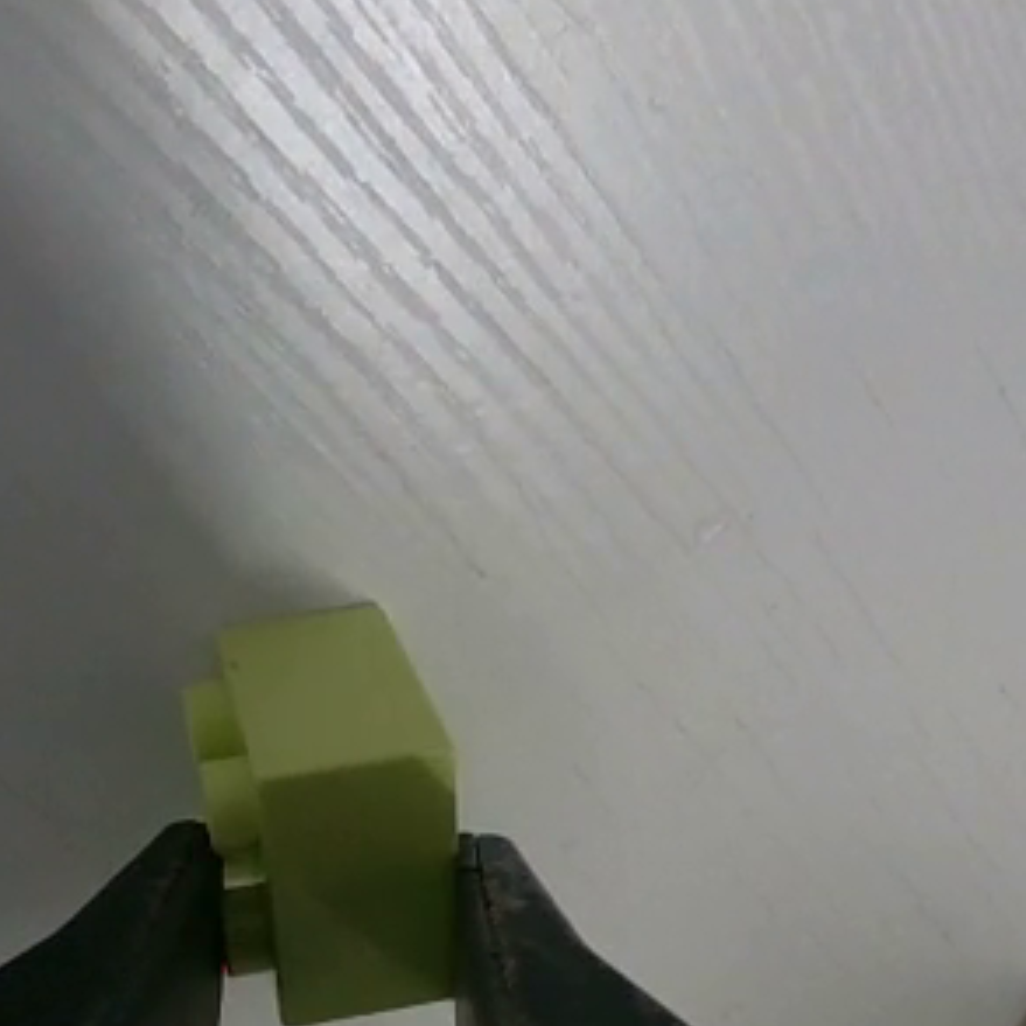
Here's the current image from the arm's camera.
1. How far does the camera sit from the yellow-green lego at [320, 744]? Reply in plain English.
The yellow-green lego at [320, 744] sits 13.1 cm from the camera.
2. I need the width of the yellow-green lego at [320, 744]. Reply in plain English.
The true width of the yellow-green lego at [320, 744] is 2.4 cm.
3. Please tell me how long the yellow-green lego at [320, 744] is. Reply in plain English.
From one end to the other, the yellow-green lego at [320, 744] is roughly 4.3 cm.
